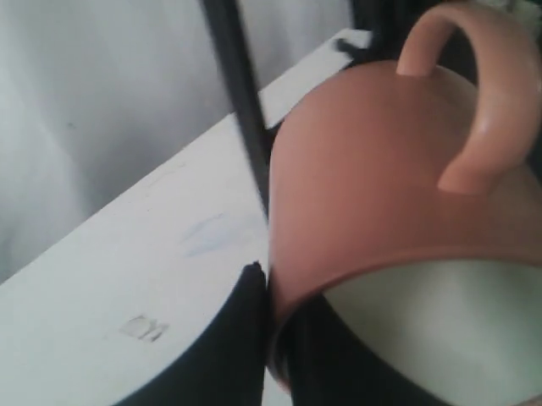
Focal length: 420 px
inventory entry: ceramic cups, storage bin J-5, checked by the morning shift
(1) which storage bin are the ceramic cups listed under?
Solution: they're listed under bin J-5.
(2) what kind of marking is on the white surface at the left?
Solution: faint greyish smudges
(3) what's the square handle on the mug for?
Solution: the handle isn't square, it's a rounded loop.
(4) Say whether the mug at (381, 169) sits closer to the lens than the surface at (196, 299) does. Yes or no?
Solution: yes
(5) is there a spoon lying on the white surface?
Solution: no, no spoon there
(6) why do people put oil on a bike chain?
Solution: oil cuts friction and wear and helps keep the chain from rusting.
